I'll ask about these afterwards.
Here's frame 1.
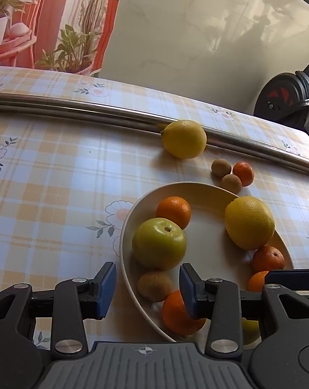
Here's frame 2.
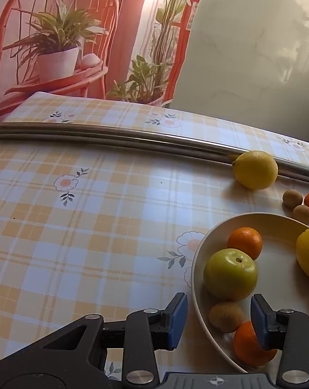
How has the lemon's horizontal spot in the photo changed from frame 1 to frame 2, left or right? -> Right
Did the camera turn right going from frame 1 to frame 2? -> No
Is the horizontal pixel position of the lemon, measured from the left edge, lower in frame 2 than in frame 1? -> No
